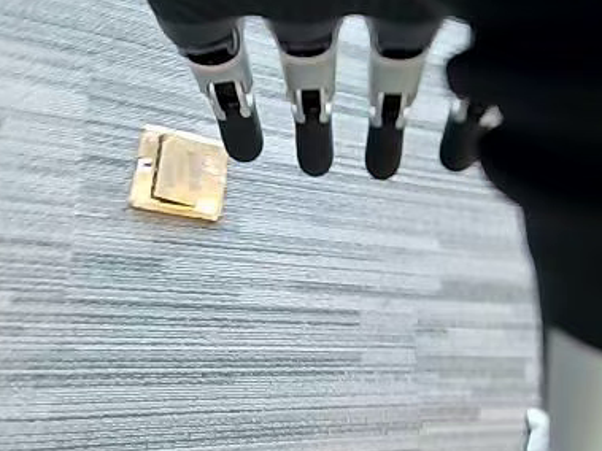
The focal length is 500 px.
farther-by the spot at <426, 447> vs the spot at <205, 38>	54.6 centimetres.
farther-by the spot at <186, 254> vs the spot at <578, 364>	57.5 centimetres.
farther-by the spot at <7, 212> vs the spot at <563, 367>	53.2 centimetres.
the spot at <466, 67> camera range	6.4 centimetres.
